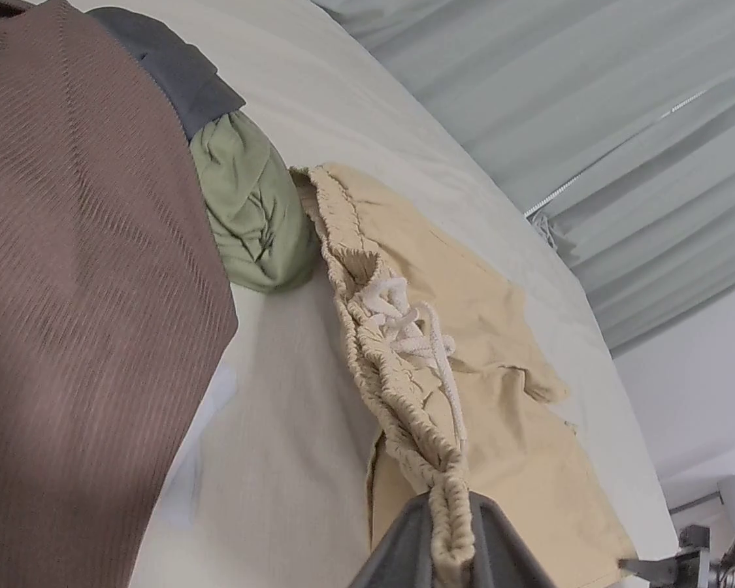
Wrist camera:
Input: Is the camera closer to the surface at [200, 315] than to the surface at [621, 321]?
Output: yes
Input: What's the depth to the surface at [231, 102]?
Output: 25.1cm, roughly.
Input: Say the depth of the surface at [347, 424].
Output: Estimated at 21.8cm.
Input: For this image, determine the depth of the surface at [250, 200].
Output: Roughly 22.0cm.
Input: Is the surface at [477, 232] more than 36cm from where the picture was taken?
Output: yes
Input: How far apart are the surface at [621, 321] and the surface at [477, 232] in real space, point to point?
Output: Close to 161.0cm.
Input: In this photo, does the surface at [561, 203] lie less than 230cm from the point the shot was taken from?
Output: yes
